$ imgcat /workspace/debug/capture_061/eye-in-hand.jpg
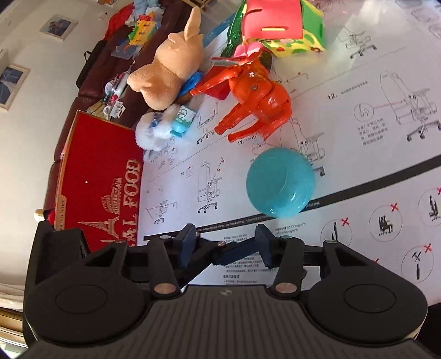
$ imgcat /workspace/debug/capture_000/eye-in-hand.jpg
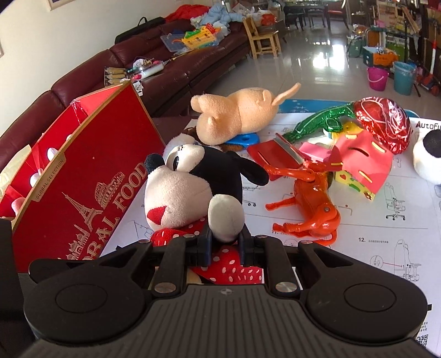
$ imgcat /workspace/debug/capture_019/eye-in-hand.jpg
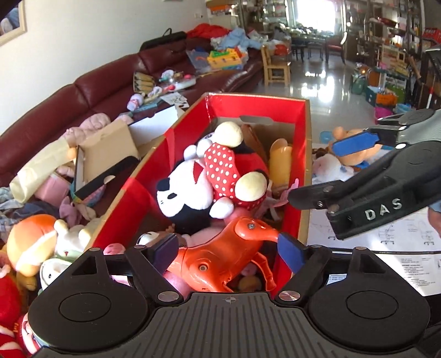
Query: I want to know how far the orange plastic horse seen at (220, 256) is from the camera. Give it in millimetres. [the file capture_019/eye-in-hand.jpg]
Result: 193mm
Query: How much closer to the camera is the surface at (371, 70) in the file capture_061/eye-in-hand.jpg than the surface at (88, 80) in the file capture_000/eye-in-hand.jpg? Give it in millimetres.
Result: 1140mm
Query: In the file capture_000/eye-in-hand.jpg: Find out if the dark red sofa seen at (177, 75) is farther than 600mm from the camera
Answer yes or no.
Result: yes
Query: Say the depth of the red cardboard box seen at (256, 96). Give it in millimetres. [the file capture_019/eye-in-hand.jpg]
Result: 458mm
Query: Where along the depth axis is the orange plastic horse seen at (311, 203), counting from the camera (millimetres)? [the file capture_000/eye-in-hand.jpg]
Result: 252mm
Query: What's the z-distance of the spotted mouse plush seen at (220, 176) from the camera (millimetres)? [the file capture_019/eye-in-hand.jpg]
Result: 264mm
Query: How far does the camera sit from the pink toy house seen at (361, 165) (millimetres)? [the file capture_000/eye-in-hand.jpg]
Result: 219mm
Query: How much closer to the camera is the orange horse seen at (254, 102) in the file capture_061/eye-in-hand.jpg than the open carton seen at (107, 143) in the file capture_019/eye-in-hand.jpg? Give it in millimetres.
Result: 470mm
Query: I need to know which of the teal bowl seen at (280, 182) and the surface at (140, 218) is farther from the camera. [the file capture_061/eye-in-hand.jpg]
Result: the surface at (140, 218)
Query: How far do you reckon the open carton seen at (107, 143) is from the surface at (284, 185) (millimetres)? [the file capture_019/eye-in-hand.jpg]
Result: 646mm
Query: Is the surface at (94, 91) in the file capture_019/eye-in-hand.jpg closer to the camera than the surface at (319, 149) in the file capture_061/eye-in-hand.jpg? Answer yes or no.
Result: no
